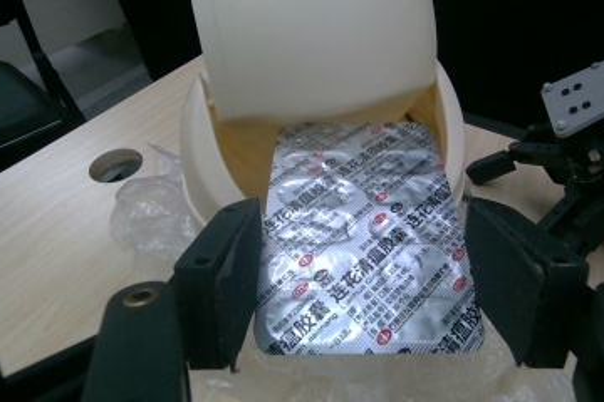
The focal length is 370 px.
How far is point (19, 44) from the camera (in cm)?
135.5
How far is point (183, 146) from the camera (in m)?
0.146
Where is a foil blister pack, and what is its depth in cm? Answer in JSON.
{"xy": [366, 288], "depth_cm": 9.0}
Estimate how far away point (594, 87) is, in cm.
22.9
